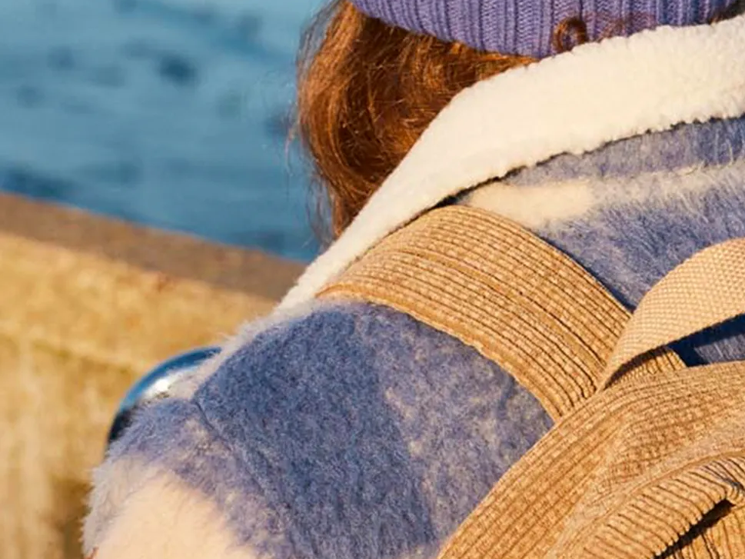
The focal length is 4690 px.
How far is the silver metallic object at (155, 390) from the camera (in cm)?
232.8
